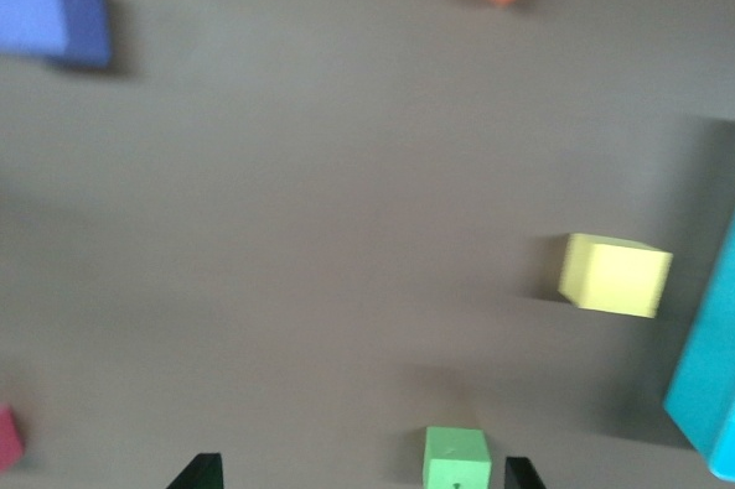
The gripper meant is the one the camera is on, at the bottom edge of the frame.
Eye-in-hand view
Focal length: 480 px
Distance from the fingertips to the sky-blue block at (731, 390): 0.392 m.
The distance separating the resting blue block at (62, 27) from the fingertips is 0.413 m.
